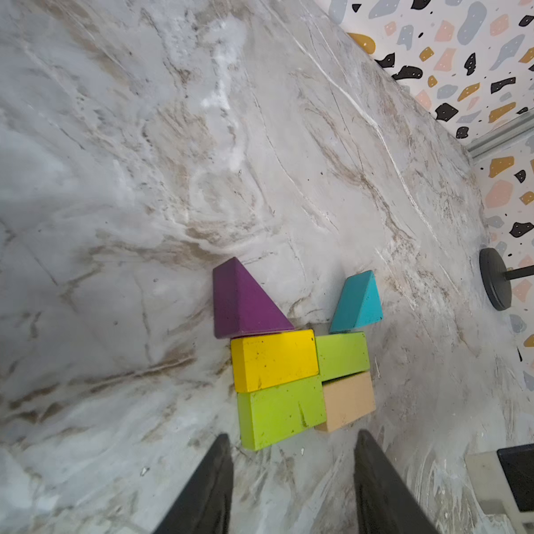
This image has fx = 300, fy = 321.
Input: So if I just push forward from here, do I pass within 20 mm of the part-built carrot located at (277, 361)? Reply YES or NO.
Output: NO
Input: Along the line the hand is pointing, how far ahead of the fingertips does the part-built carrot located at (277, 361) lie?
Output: 3.4 in
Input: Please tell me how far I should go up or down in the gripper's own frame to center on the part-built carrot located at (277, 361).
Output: down: 1.7 in
